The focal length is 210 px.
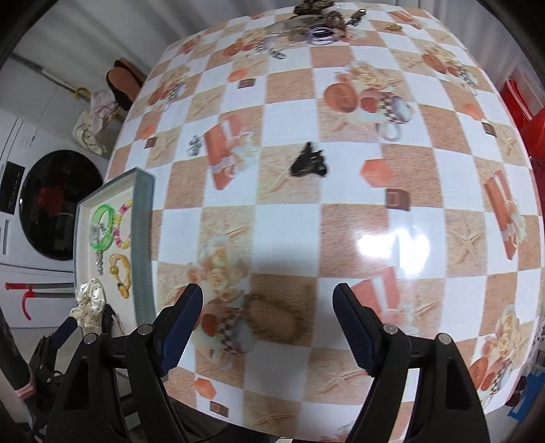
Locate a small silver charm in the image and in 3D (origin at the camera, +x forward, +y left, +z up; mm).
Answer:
(195,145), at (250, 96, 116)

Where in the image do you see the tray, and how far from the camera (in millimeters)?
[145, 238], 239 millimeters

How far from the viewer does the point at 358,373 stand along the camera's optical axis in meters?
0.15

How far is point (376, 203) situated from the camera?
0.17m

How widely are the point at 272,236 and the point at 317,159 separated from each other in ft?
0.28

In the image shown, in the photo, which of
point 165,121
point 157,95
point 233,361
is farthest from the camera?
point 157,95

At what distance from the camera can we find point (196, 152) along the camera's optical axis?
0.25 m

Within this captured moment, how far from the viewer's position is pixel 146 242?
24.0 cm

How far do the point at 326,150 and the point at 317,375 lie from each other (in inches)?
8.75

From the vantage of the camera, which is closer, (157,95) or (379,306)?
(379,306)

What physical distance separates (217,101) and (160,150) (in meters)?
0.11

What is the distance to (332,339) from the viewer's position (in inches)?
6.55

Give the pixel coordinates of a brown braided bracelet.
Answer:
(272, 320)

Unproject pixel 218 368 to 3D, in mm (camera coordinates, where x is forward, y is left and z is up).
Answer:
(194, 54, -151)

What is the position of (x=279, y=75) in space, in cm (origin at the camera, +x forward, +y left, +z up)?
(23.1, -1.8, 21.7)

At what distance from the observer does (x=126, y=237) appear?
0.843 feet

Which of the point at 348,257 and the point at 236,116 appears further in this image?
the point at 236,116

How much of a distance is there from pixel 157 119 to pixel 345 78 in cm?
30.9

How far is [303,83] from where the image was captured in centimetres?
21.7

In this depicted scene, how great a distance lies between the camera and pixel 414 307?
14.7 centimetres
